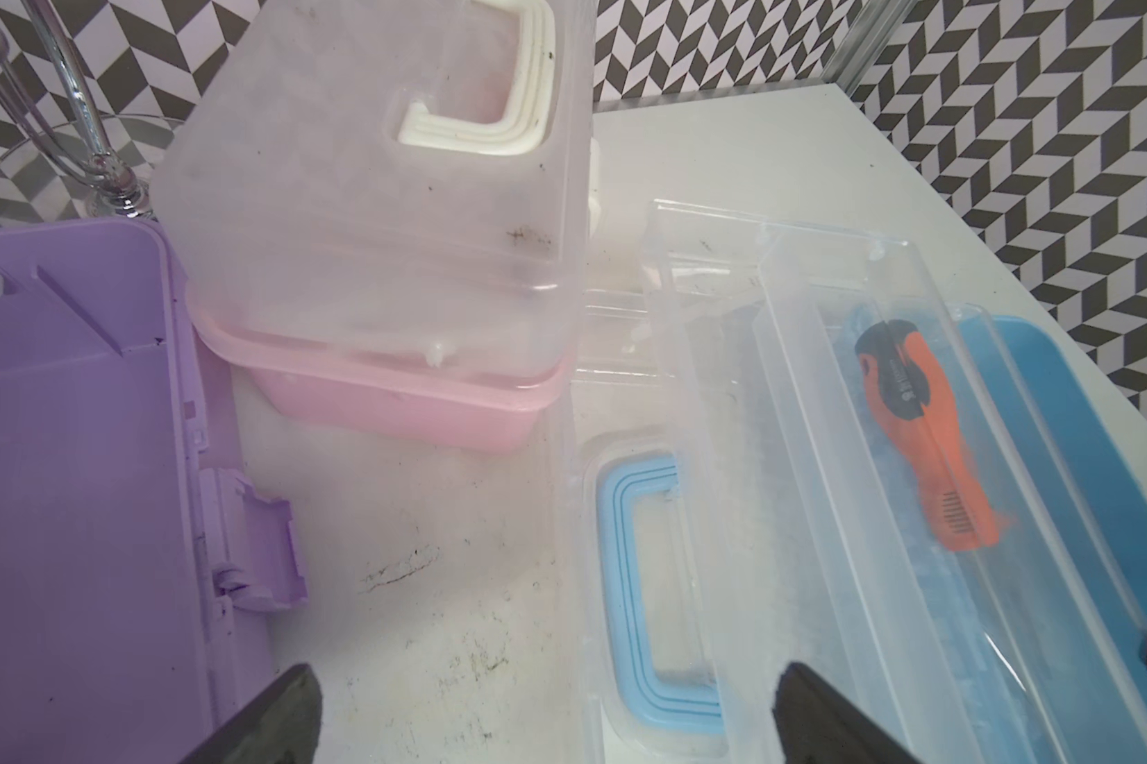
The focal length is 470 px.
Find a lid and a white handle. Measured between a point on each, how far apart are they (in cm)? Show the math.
Lid: at (374, 173), depth ≈ 15.6 cm
White handle: at (513, 135), depth ≈ 17.4 cm
Gap in the image plane ≈ 5.1 cm
Depth gap = 17.4 - 15.6 = 1.8 cm
Straight-line distance = √(gap in the image plane² + depth gap²) = √(5.1² + 1.8²) = 5.4 cm
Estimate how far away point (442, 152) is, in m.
0.165
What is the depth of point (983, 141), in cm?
49.9
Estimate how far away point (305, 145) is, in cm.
15.7
